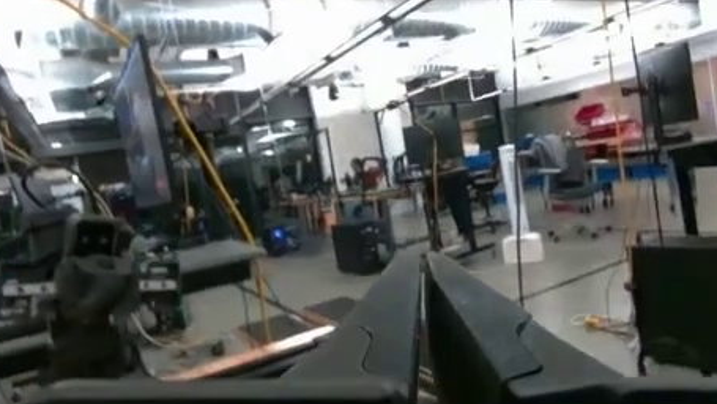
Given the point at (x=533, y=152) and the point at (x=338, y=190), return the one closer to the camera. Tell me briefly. The point at (x=533, y=152), by the look of it.
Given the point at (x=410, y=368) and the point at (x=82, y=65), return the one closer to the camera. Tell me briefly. The point at (x=410, y=368), by the look of it.
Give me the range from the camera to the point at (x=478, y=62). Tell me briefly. 5.16 m.
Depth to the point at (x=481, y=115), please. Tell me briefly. It's roughly 5.11 m from the lens.
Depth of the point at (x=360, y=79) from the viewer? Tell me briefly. About 5.12 m.
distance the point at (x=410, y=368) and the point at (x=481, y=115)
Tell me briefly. About 5.27 m.
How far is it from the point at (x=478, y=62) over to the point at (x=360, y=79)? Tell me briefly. I'd say 1.23 m.
